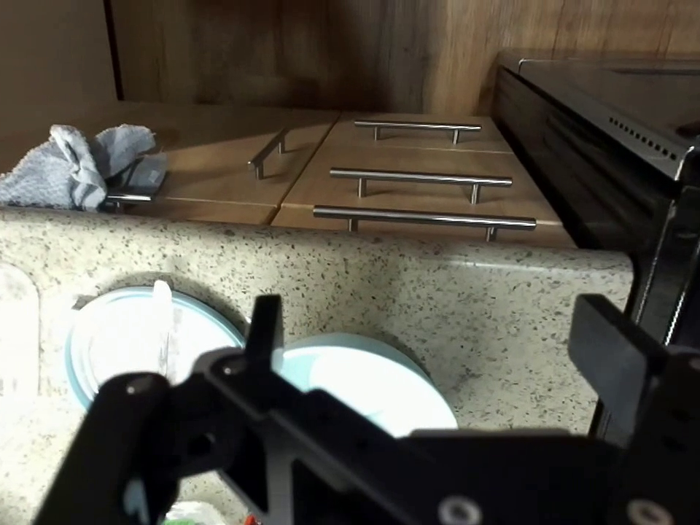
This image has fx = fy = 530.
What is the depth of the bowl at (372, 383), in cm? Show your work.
Physical size ≈ 12.8 cm
Edge pixels: (293, 342), (457, 422)
Size in the image = √((457 - 293)² + (422 - 342)²) = 182 px
Depth = focal length × physical size / size in the image = 530 × 12.8 / 182 = 37.3 cm
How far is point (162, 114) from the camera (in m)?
1.037
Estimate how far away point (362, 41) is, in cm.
114.2
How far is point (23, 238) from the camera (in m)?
0.462
